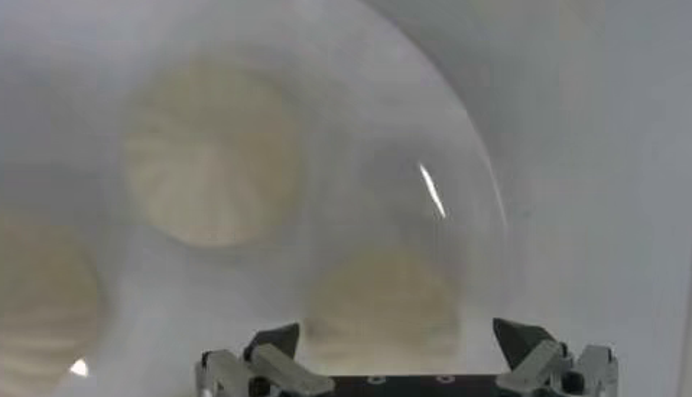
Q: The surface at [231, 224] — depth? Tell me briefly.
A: From the viewpoint of this photo, the surface at [231, 224] is 0.229 m away.
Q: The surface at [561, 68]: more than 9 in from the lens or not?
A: Yes.
